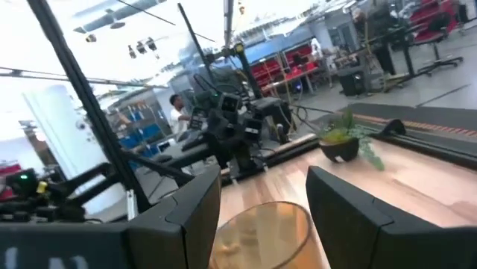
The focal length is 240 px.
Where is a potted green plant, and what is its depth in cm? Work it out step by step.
Location: (345, 141)
Opposite edges: (333, 161), (368, 137)
Apparent size = sqrt((368 - 333)^2 + (161 - 137)^2) = 42 px
Real size ≈ 10.3 cm
Distance from the camera = focal length * real size / apparent size = 240 * 10.3 / 42 = 58.9 cm
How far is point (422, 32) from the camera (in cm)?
439.7
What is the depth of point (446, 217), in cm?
33.9
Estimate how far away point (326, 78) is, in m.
4.941
